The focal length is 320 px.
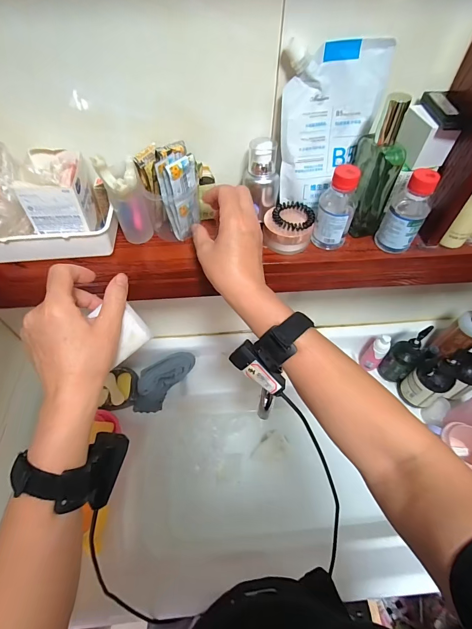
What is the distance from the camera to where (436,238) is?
1.385ft

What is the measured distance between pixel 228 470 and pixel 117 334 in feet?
1.870

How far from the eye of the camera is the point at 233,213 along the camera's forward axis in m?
0.347

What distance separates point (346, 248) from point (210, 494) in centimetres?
60.8

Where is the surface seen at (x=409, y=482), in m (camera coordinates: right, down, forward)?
(0.142, 0.138, 0.263)

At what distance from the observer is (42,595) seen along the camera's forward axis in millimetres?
258

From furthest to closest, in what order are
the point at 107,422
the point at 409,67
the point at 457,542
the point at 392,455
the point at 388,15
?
1. the point at 107,422
2. the point at 409,67
3. the point at 388,15
4. the point at 392,455
5. the point at 457,542

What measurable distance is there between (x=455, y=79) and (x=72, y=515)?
597 millimetres

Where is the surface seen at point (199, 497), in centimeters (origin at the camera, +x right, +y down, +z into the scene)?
(-8.1, 40.5, 71.2)

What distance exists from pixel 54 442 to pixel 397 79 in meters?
0.507

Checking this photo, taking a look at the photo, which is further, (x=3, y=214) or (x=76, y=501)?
(x=3, y=214)

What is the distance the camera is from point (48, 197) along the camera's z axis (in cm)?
34.3

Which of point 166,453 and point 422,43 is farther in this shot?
point 166,453

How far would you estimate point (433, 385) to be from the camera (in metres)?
0.648

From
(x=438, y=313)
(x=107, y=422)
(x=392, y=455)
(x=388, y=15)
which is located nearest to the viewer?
(x=392, y=455)

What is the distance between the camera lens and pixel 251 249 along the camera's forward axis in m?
0.353

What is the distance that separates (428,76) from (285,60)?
0.168m

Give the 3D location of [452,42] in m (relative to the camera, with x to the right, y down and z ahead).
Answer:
(0.229, -0.287, 0.339)

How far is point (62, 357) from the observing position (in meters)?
0.287

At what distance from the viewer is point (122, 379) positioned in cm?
74.6

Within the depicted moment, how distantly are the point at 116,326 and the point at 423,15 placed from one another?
1.423ft

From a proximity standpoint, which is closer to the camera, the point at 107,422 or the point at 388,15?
the point at 388,15

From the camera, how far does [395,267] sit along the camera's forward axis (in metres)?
0.437
